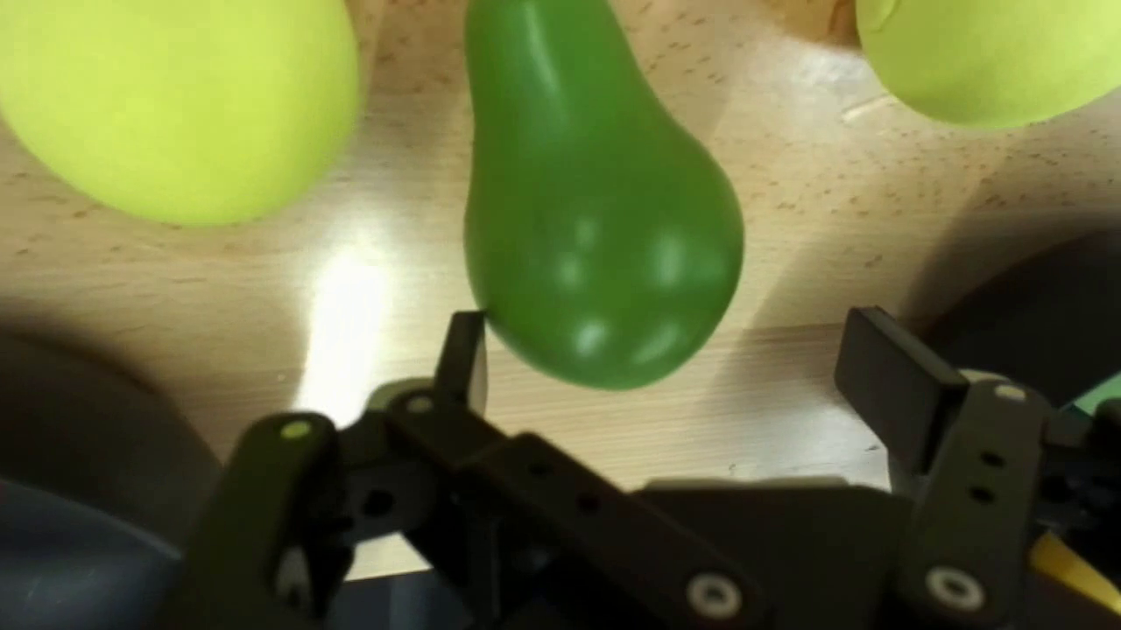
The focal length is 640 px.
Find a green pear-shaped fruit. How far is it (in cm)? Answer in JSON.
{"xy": [605, 234], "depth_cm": 12.2}
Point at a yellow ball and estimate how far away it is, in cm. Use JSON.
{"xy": [180, 99], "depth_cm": 11.1}
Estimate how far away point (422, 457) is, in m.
0.102
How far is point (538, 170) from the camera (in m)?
0.125
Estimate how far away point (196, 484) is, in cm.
16.9
